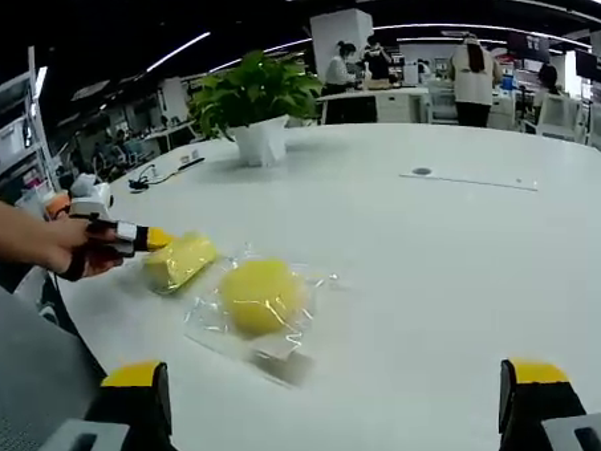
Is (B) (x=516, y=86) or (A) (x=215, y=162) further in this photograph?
(B) (x=516, y=86)

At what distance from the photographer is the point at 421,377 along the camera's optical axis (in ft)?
0.60

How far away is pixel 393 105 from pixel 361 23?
328.2 centimetres

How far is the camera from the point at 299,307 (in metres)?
0.26

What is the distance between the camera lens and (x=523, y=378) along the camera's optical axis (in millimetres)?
62

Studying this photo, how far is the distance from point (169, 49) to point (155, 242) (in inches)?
245.21

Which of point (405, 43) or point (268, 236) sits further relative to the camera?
point (405, 43)

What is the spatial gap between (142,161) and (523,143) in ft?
20.70

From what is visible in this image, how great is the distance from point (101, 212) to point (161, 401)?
0.38 meters

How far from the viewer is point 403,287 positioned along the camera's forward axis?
0.911 ft

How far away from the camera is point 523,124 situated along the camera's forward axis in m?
1.97

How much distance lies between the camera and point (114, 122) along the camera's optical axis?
16.082 ft

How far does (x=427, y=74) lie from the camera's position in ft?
14.38

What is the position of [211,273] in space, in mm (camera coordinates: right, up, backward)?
(-125, -66, -373)

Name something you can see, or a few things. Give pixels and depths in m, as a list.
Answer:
- bagged yellow silicone block [178, 259]: 0.351 m
- round yellow bagged block [260, 296]: 0.253 m

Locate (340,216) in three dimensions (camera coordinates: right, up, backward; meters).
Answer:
(0.063, 0.014, -0.438)

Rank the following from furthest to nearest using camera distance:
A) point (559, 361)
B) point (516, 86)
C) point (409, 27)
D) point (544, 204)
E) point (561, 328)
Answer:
point (409, 27) → point (516, 86) → point (544, 204) → point (561, 328) → point (559, 361)

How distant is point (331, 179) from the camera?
58.7 centimetres
